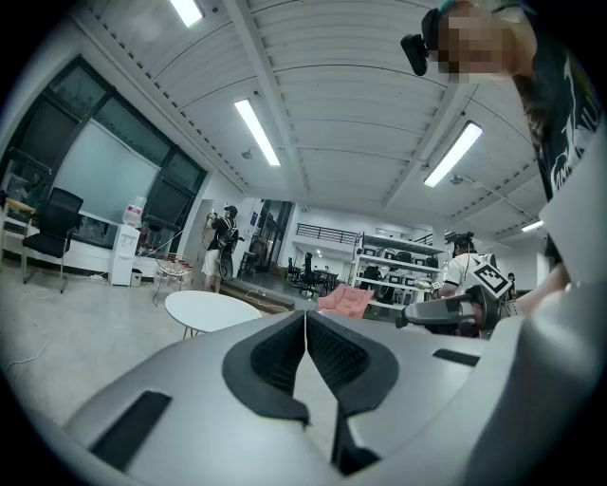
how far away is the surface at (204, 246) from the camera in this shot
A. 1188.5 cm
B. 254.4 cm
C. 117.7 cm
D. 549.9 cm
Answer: B. 254.4 cm
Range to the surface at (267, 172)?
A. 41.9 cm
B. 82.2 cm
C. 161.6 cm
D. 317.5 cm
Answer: D. 317.5 cm
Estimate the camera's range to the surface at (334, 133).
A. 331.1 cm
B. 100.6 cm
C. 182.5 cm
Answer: C. 182.5 cm
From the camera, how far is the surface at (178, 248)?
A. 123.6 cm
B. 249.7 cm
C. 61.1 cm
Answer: B. 249.7 cm
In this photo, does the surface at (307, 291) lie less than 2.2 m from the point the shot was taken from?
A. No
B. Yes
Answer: A. No
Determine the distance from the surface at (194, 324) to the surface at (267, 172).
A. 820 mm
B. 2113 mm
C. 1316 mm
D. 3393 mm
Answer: D. 3393 mm
